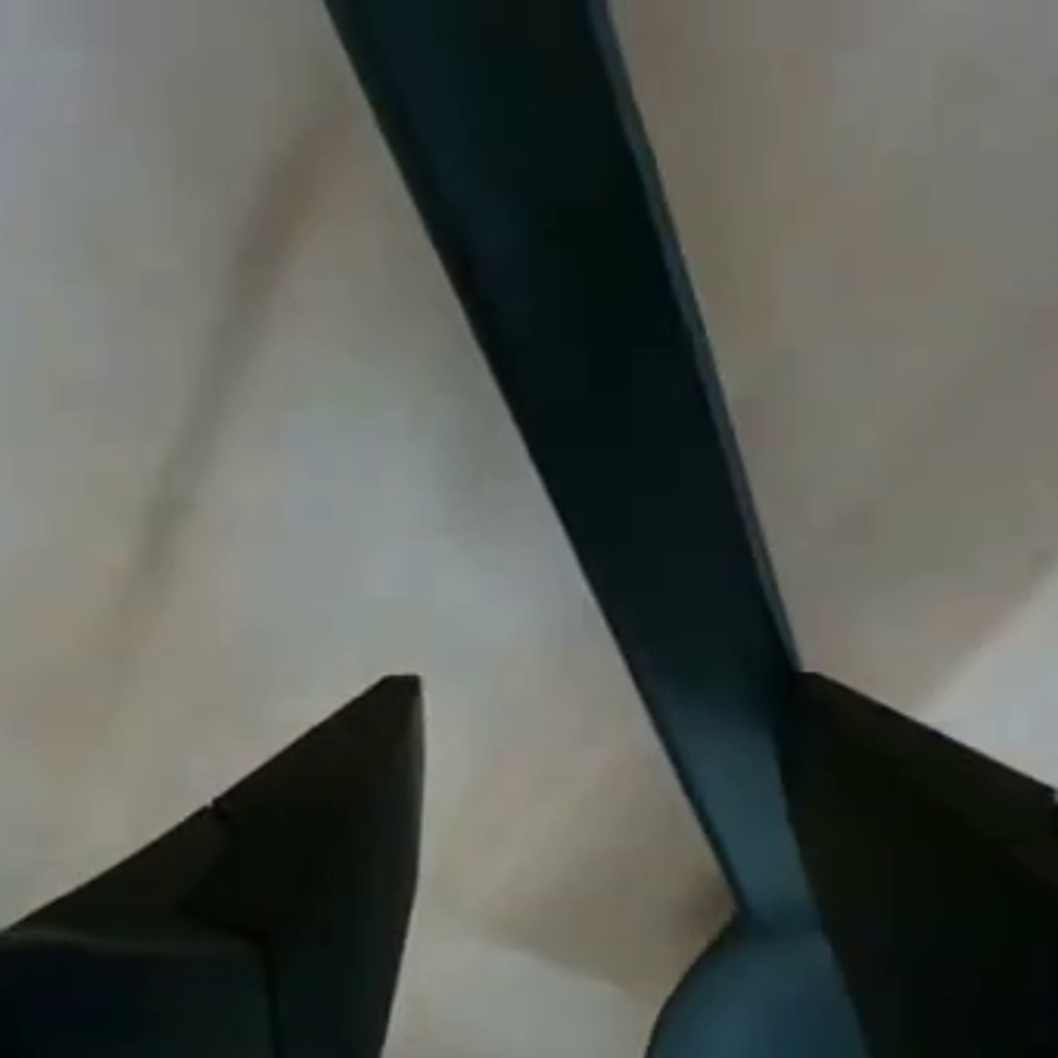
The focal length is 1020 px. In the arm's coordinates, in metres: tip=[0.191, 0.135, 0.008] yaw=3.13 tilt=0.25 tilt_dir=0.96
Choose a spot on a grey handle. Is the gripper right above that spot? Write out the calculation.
Grey handle: pixel (580, 406)
Going straight down, the gripper lands at: (628, 699)
Gap right in the image ≈ -0.006 m
Gap up in the image ≈ 0.036 m
Image right, in the arm's axes = (cos(yaw), sin(yaw)) = (cos(3.13), sin(3.13)) = (-1.000, 0.012)
Image up, in the arm's axes = (-sin(yaw), cos(yaw)) = (-0.012, -1.000)
Move = gap right * image right + gap up * image up = -0.006 * (-1.000, 0.012) + 0.036 * (-0.012, -1.000) = (0.006, -0.036) m
Target = tip + move = (0.191, 0.135) + (0.006, -0.036) = (0.197, 0.099) m
Distance to move = sqrt(0.006^2 + (-0.036)^2) = 0.036 m
Lined up (within 0.02 m)? 0.036 >= 0.02, so no
